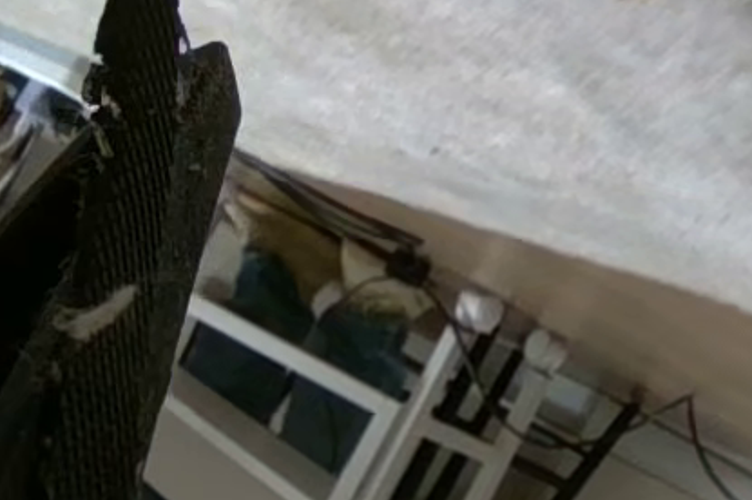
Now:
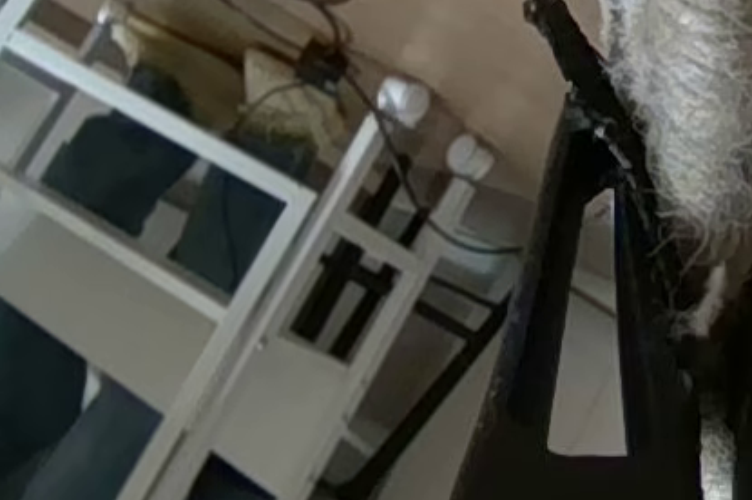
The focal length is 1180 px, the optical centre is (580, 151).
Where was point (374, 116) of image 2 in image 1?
[452, 328]
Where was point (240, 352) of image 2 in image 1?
out of view
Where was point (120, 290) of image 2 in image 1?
[235, 482]
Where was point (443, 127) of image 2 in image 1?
[516, 323]
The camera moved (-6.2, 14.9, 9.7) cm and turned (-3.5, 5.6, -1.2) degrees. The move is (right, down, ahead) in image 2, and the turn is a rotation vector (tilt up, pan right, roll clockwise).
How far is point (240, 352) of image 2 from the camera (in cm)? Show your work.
In image 1: out of view, so can't triangulate
Depth by eye ~ 116.6 cm
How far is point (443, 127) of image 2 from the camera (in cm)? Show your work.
In image 1: (516, 323)
Lens distortion: small
Corrected for the turn = (516, 323) rotated by (3.5, -5.6, 1.2) degrees = (397, 249)
Parallax in y = 249 - 127 = 122 px
Pixels from centre = 249 - 151 = 98 px
Depth = (focal length * move down - pixels from centre * move ahead) / parallax = (1180 * 14.9 - 98 * 9.7) / 122 = (17582 - 950.6) / 122 = 16631.4 / 122 = 136.3 cm
